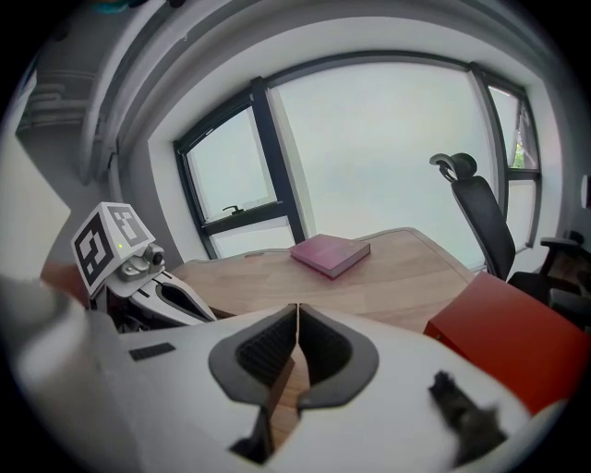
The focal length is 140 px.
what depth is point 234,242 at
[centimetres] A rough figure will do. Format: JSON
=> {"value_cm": 116}
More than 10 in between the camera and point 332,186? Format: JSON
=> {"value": true}
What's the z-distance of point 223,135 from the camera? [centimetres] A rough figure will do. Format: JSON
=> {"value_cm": 85}
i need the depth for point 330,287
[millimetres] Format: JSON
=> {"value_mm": 305}
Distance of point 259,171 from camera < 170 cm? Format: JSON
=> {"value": true}
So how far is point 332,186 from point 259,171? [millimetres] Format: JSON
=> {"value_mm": 524}
